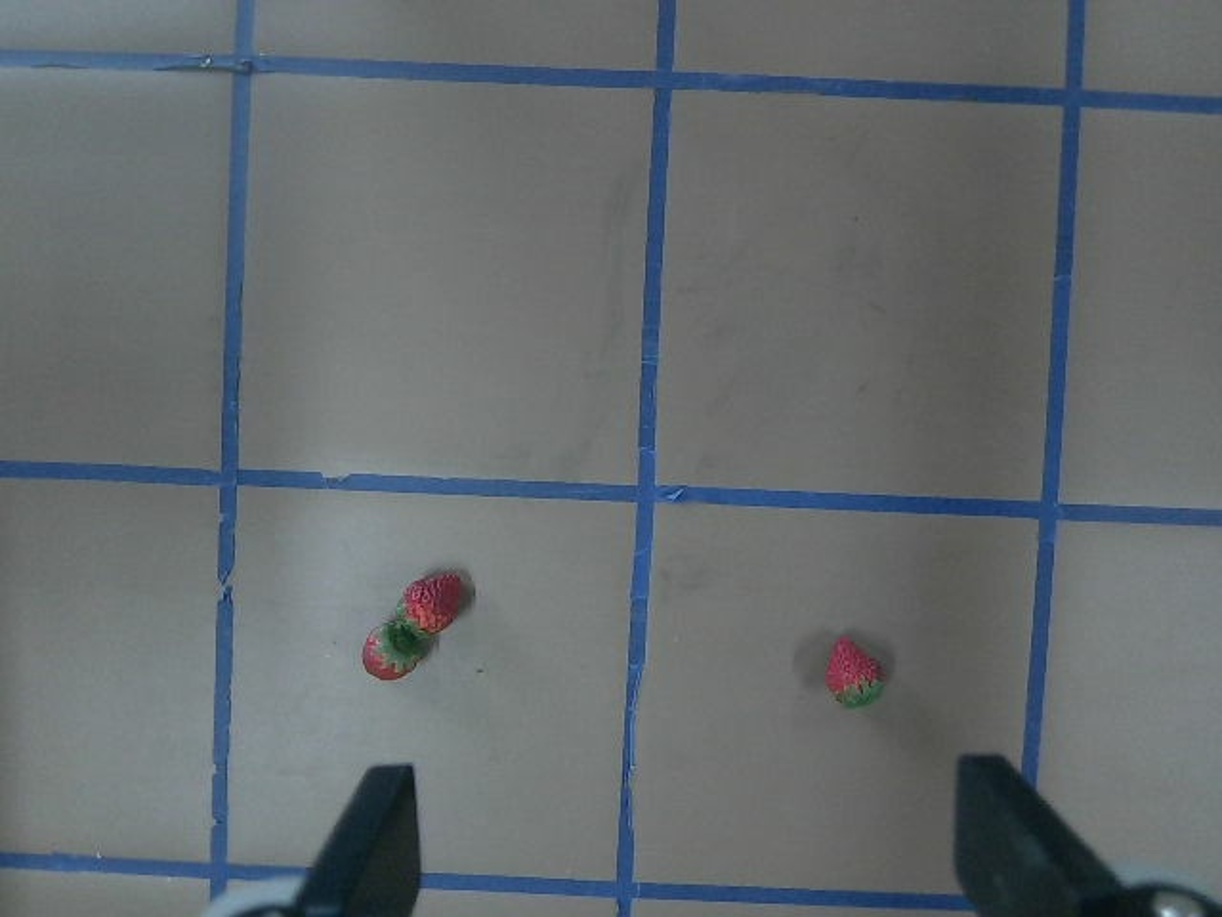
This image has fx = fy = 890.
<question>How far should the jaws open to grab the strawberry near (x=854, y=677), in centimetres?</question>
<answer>Somewhere near 3.1 centimetres.</answer>
